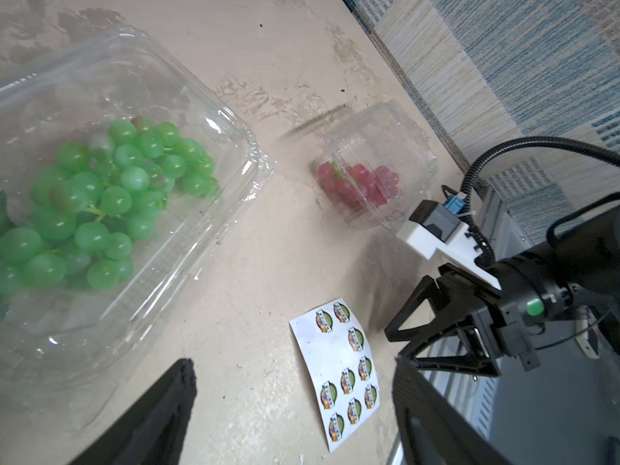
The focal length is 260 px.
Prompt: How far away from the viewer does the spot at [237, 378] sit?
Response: The depth is 21.8 centimeters.

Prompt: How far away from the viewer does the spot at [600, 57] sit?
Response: The depth is 45.2 centimeters.

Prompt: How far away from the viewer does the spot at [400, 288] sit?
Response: The depth is 36.2 centimeters.

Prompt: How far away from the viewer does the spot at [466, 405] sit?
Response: The depth is 35.9 centimeters.

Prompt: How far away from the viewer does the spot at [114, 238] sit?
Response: The depth is 16.1 centimeters.

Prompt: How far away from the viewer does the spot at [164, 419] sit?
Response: The depth is 7.4 centimeters.

